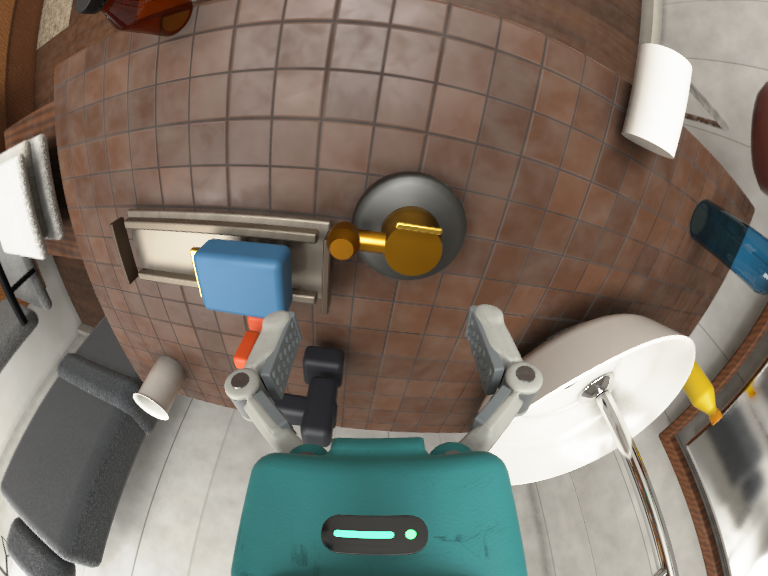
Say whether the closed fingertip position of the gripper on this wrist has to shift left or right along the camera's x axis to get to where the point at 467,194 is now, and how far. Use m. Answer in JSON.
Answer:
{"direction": "right", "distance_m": 0.086}

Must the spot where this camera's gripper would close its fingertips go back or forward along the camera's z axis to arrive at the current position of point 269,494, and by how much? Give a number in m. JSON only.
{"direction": "back", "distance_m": 0.074}

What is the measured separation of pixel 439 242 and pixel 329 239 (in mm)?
95

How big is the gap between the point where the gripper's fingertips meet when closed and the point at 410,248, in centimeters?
14.7

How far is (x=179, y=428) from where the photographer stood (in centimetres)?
124.4

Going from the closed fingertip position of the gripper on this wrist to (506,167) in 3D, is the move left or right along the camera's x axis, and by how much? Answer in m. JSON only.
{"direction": "right", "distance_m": 0.125}

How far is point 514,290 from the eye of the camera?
1.149 feet

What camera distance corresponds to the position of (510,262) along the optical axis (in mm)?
327

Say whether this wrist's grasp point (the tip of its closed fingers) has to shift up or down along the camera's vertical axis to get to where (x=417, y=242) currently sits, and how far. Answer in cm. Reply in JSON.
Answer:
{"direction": "up", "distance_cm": 5.4}

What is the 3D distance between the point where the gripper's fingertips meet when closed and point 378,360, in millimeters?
317

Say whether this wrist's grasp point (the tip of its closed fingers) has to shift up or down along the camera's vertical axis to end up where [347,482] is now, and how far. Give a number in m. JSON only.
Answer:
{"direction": "down", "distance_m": 0.024}

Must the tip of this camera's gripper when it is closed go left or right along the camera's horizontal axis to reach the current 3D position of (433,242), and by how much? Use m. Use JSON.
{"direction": "right", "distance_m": 0.044}

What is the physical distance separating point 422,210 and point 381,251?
2.19 inches

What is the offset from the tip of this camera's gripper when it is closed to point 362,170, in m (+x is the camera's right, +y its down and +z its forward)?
(-0.020, -0.128, 0.150)

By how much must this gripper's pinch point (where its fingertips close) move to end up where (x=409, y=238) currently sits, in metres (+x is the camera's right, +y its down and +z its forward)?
(0.023, -0.057, 0.131)

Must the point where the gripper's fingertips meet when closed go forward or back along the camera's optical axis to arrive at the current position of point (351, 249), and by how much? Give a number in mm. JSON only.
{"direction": "forward", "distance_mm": 122}

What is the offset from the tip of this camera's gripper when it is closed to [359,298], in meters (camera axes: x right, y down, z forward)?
(-0.029, -0.001, 0.238)

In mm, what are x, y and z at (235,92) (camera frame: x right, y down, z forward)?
(-145, -191, 216)

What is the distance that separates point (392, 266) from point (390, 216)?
0.154 ft

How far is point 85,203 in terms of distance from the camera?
0.262 m
